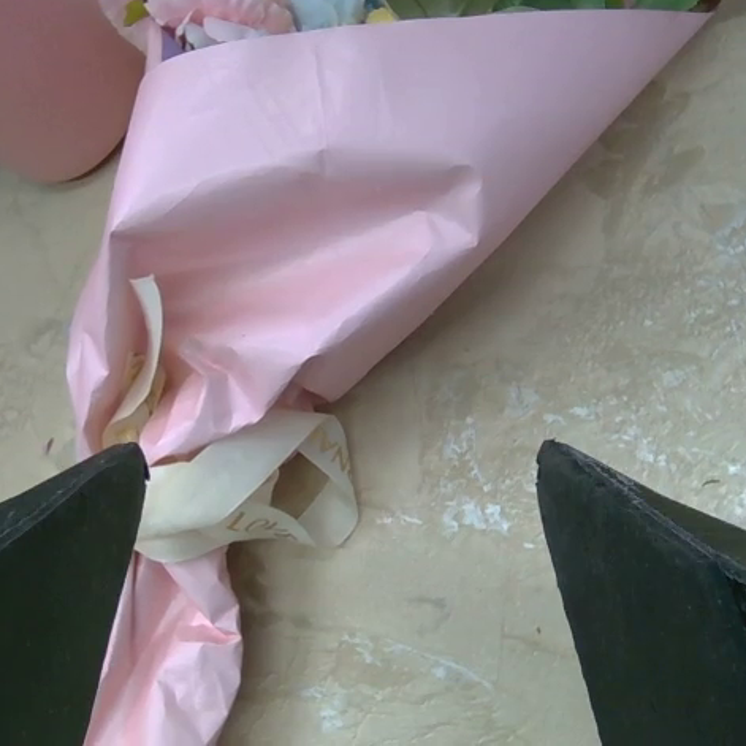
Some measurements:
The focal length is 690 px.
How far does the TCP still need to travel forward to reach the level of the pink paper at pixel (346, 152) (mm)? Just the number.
122
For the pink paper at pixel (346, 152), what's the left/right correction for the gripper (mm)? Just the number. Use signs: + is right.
3
